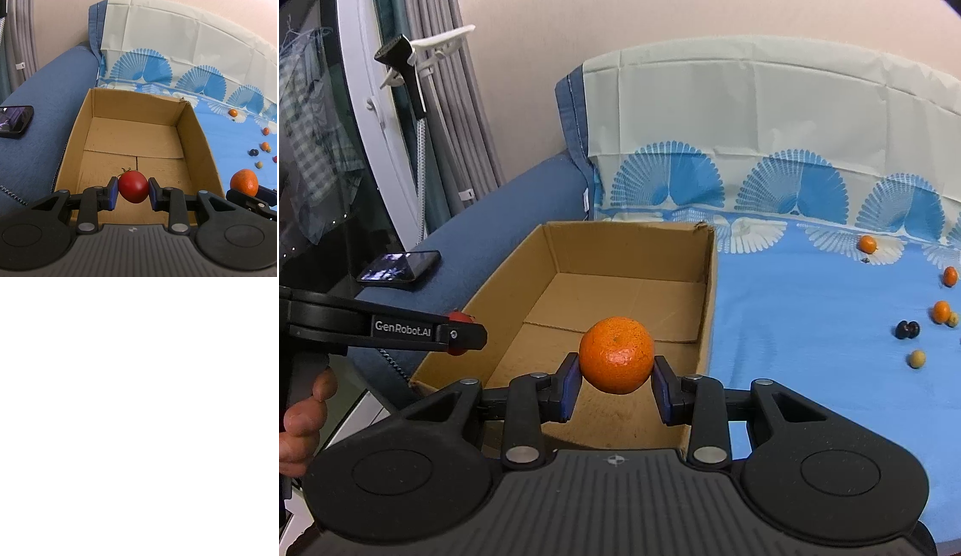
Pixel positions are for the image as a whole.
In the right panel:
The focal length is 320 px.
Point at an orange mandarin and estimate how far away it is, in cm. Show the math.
Pixel: (617, 361)
Edge pixels: (578, 355), (654, 355)
Size in pixels = 654 - 578 = 76 px
Actual size ~ 3.3 cm
Distance from the camera = focal length * actual size / size in pixels = 320 * 3.3 / 76 = 13.9 cm
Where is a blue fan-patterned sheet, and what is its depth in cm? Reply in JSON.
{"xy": [812, 308], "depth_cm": 44.2}
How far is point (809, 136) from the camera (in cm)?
54.1
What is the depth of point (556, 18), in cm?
69.6
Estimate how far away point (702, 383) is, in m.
0.096
